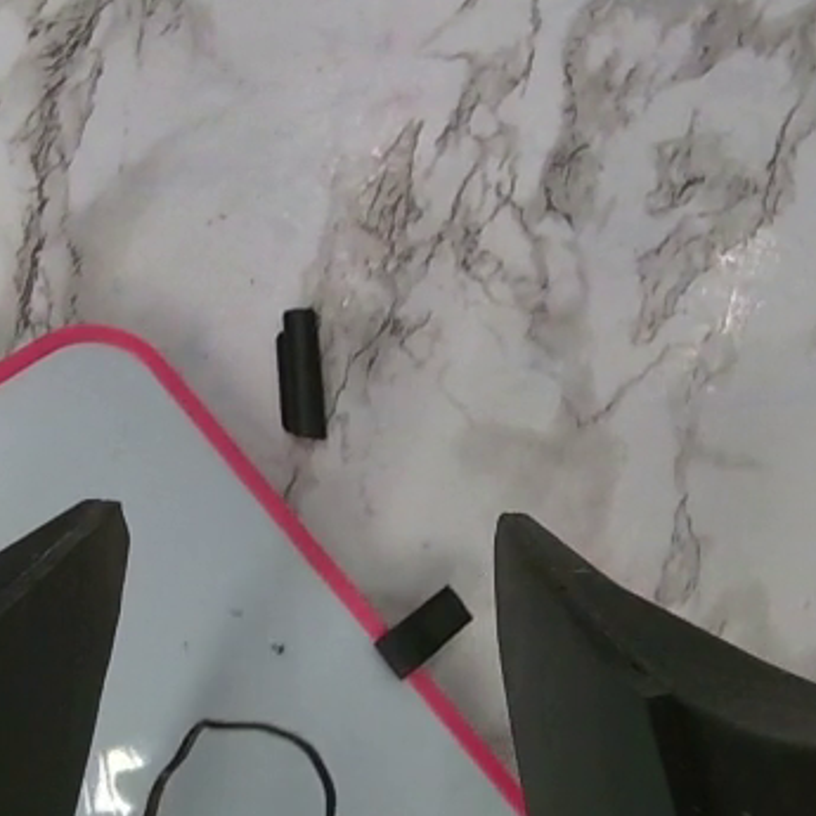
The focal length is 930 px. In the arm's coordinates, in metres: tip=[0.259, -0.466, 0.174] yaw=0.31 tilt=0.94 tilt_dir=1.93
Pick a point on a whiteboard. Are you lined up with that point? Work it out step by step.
Whiteboard: pixel (348, 798)
Going straight down, the gripper lands at: (350, 507)
Offset right in the picture ≈ 0.003 m
Offset up in the picture ≈ -0.076 m
Picture right, in the arm's axes = (cos(yaw), sin(yaw)) = (cos(0.31), sin(0.31)) = (0.952, 0.305)
Picture up, in the arm's axes = (-sin(yaw), cos(yaw)) = (-0.305, 0.952)
Move = offset right × picture right + offset up × picture up = 0.003 × (0.952, 0.305) + (-0.076) × (-0.305, 0.952) = (0.026, -0.071) m
Target = tip + move = (0.259, -0.466) + (0.026, -0.071) = (0.285, -0.537) m
Length of the move = √(0.026² + (-0.071)²) = 0.076 m
Lined up (within 0.02 m)? 0.076 ≥ 0.02, so no
